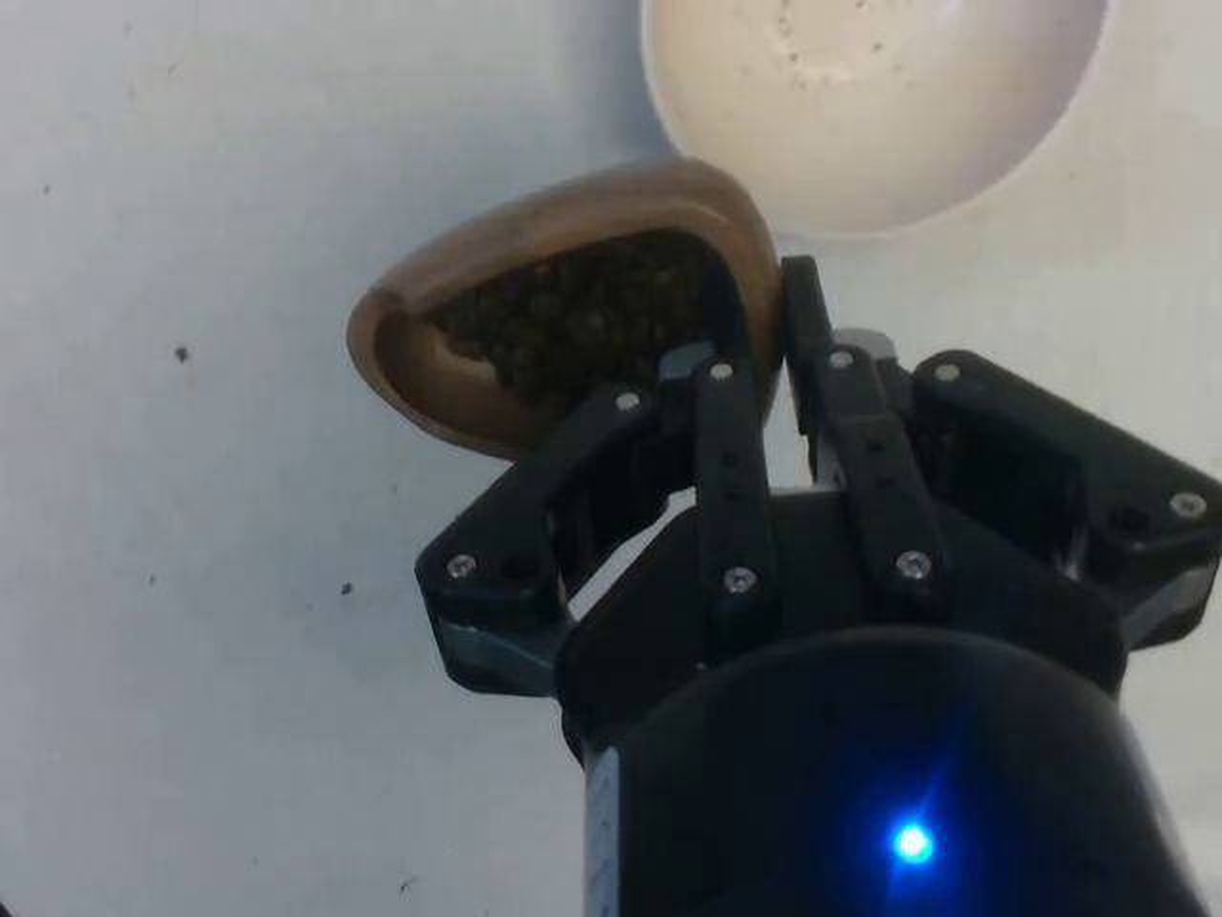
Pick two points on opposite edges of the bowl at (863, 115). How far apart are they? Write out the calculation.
Actual span ~ 10.5 cm
Edges: (661, 118), (1060, 118)
Span in the image = 1060 - 661 = 399 px
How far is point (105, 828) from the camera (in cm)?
58.2
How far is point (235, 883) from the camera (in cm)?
60.5
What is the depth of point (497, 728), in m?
0.530
